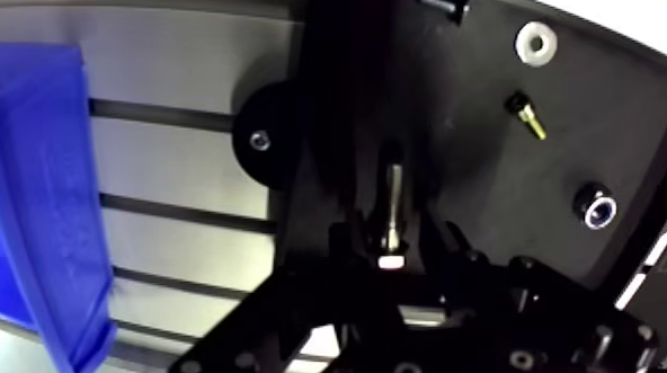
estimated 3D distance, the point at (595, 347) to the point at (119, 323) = 26.3 cm.
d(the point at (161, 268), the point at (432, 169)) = 14.7 cm.
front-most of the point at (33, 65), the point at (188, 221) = The point at (33, 65).
